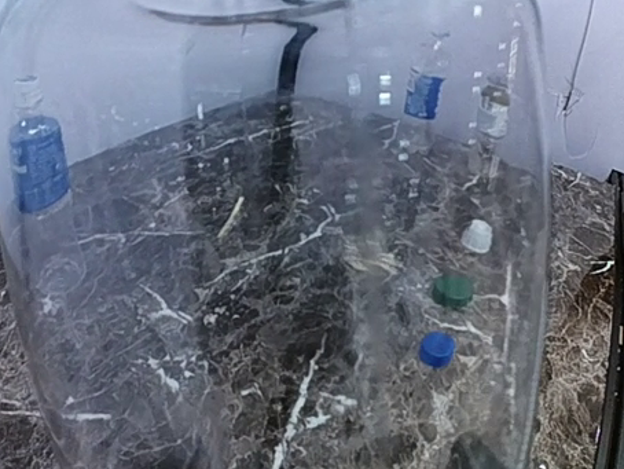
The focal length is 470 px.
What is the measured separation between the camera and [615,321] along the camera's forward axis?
1.378ft

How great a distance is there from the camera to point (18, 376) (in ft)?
1.009

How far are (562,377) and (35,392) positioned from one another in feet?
1.392

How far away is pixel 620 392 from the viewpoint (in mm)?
339

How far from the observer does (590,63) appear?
0.698 meters

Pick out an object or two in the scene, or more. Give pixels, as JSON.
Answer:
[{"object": "clear bottle", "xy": [265, 222]}, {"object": "blue-label bottle", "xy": [35, 158]}, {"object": "brown bottle", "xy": [491, 110]}]

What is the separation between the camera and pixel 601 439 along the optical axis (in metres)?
0.299

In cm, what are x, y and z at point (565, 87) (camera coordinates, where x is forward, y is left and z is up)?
(74.4, -46.3, 26.3)

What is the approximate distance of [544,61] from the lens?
0.741 m

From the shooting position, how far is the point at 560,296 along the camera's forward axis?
0.443 meters

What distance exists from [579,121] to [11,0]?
3.041 ft

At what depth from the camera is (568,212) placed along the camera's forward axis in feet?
1.964

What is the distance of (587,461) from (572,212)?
411 mm

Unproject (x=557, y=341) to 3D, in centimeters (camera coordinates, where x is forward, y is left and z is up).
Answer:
(38.9, -22.6, -10.2)
